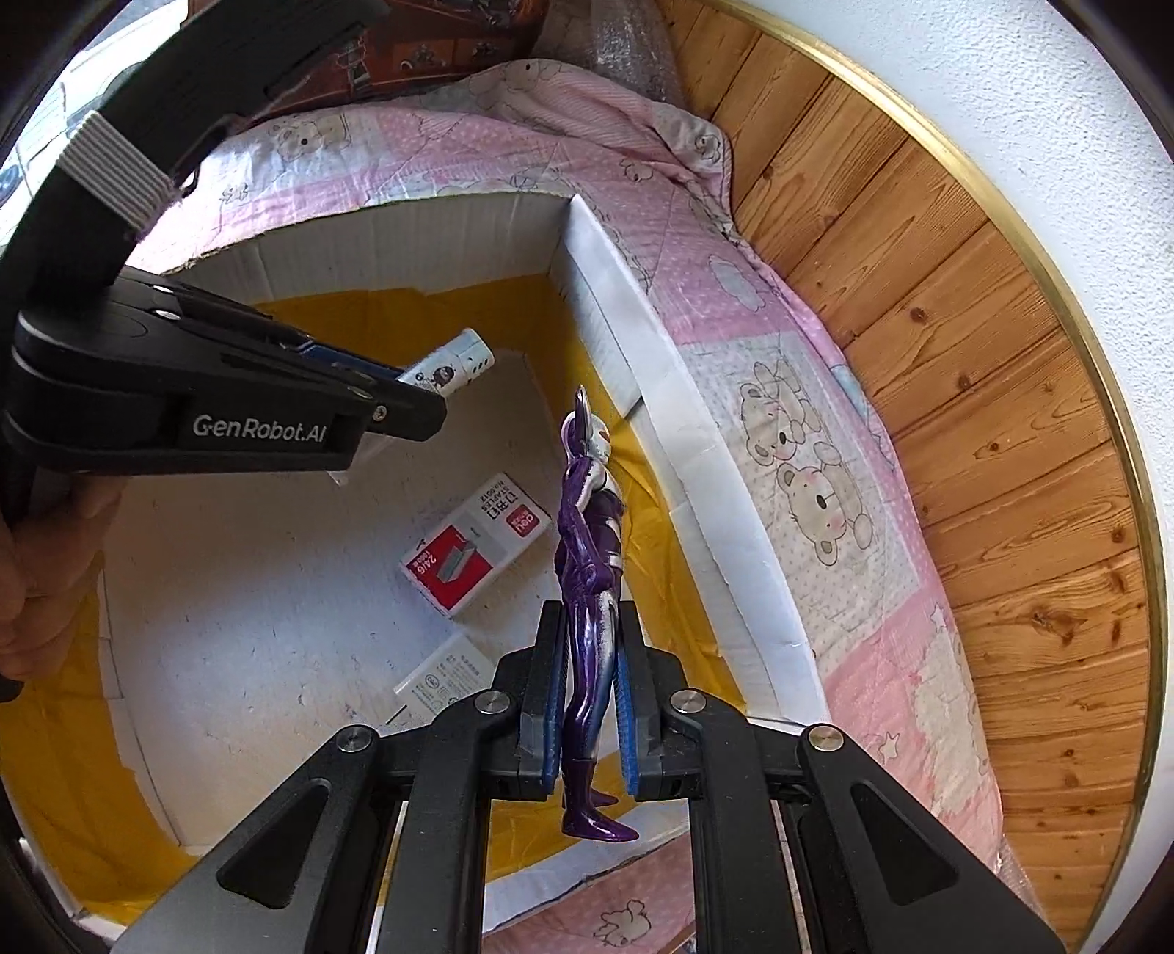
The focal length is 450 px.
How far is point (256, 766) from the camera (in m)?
0.149
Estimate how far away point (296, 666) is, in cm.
17.5
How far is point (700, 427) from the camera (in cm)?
13.4
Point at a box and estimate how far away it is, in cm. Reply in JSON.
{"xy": [499, 521], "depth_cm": 21.3}
